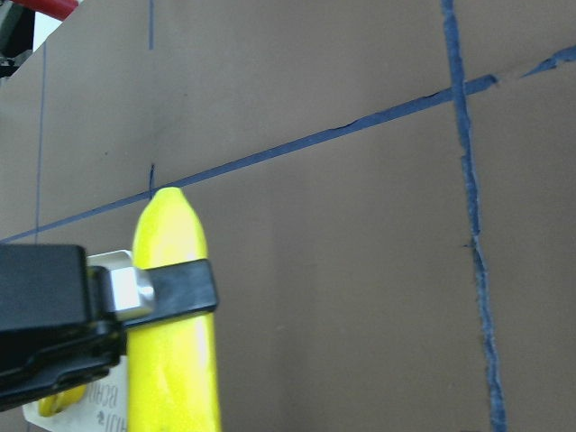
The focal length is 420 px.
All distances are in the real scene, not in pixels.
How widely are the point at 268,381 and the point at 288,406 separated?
31mm

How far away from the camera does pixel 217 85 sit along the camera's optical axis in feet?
1.576

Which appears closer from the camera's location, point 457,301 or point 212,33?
point 457,301

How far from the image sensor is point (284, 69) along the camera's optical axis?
1.358ft

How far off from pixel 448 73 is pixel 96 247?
55.0 cm

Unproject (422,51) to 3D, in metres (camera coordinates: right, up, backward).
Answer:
(0.104, 0.127, -0.320)

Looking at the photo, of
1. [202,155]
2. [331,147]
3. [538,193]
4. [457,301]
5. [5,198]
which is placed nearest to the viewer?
[538,193]

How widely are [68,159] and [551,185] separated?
0.735m

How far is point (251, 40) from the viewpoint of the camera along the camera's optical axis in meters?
0.449

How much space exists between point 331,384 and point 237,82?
0.321m

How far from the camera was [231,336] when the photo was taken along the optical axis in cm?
43.3

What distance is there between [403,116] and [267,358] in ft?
0.824

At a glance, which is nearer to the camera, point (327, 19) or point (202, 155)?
point (327, 19)

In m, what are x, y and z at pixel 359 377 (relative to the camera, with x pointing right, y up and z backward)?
(0.057, -0.129, -0.333)

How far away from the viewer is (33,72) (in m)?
0.893

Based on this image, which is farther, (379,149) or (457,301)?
(379,149)

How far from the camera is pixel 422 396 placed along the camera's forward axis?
0.300 m

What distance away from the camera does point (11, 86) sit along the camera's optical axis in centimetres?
98.9

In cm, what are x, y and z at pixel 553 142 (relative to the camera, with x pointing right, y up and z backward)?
(16.6, 4.6, -26.0)

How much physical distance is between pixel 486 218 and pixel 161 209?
21.0 centimetres

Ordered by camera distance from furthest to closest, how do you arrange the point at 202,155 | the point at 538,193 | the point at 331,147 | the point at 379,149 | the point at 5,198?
the point at 5,198
the point at 202,155
the point at 331,147
the point at 379,149
the point at 538,193

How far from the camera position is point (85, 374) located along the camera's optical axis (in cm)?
17.6

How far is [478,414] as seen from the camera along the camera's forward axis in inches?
10.83
